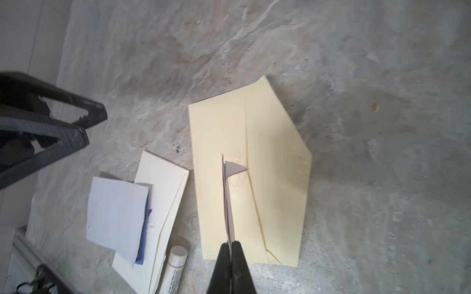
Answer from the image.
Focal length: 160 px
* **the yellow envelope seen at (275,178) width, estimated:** 16.0 cm
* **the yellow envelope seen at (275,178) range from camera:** 20.5 cm
